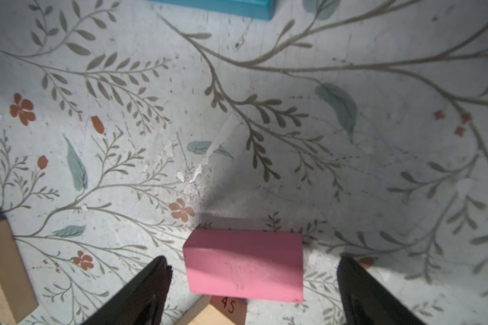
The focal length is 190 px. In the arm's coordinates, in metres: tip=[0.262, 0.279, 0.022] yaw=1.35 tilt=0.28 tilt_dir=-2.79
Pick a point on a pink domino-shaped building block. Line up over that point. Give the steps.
Pink domino-shaped building block: at (238, 263)
Spot straight below the gripper: (256, 267)
Offset right in the image ≈ -0.009 m
Offset up in the image ≈ 0.003 m
Image right, in the arm's axes = (cos(yaw), sin(yaw)) = (cos(1.35), sin(1.35)) = (0.219, 0.976)
Image up, in the arm's axes = (-sin(yaw), cos(yaw)) = (-0.976, 0.219)
Move = offset right × image right + offset up × image up = -0.009 × (0.219, 0.976) + 0.003 × (-0.976, 0.219) = (-0.005, -0.008) m
Target = tip + move = (0.262, 0.279) + (-0.005, -0.008) = (0.257, 0.271) m
Length of the move = √((-0.005)² + (-0.008)²) = 0.009 m
Lined up before the move (within 0.02 m)? 0.009 < 0.02, so yes
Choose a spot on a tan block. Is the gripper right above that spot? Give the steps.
Tan block: at (216, 314)
Spot straight below the gripper: (256, 267)
Offset right in the image ≈ -0.023 m
Offset up in the image ≈ -0.034 m
Image right, in the arm's axes = (cos(yaw), sin(yaw)) = (cos(1.35), sin(1.35)) = (0.219, 0.976)
Image up, in the arm's axes = (-sin(yaw), cos(yaw)) = (-0.976, 0.219)
Move = offset right × image right + offset up × image up = -0.023 × (0.219, 0.976) + (-0.034) × (-0.976, 0.219) = (0.028, -0.030) m
Target = tip + move = (0.262, 0.279) + (0.028, -0.030) = (0.290, 0.249) m
Length of the move = √(0.028² + (-0.030)²) = 0.041 m
Lined up (within 0.02 m)? 0.041 ≥ 0.02, so no
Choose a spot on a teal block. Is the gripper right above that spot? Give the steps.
Teal block: at (247, 1)
Spot straight below the gripper: (256, 267)
Offset right in the image ≈ -0.004 m
Offset up in the image ≈ 0.105 m
Image right, in the arm's axes = (cos(yaw), sin(yaw)) = (cos(1.35), sin(1.35)) = (0.219, 0.976)
Image up, in the arm's axes = (-sin(yaw), cos(yaw)) = (-0.976, 0.219)
Move = offset right × image right + offset up × image up = -0.004 × (0.219, 0.976) + 0.105 × (-0.976, 0.219) = (-0.103, 0.019) m
Target = tip + move = (0.262, 0.279) + (-0.103, 0.019) = (0.159, 0.298) m
Length of the move = √((-0.103)² + 0.019²) = 0.105 m
Lined up (within 0.02 m)? 0.105 ≥ 0.02, so no
